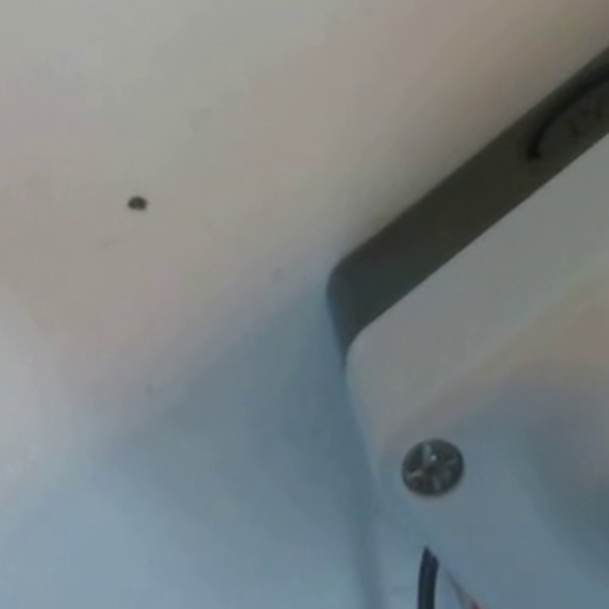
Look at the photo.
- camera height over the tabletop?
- It's 185 millimetres up.
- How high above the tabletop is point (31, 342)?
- It's 0 millimetres up.
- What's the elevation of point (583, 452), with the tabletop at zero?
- It's 67 millimetres up.
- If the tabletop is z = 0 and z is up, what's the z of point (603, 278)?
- It's 65 millimetres up.
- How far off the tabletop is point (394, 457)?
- It's 66 millimetres up.
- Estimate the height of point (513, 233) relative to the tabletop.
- It's 49 millimetres up.
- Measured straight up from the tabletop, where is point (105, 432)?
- It's 0 millimetres up.
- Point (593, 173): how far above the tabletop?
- Its height is 50 millimetres.
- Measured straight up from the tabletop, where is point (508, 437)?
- Its height is 67 millimetres.
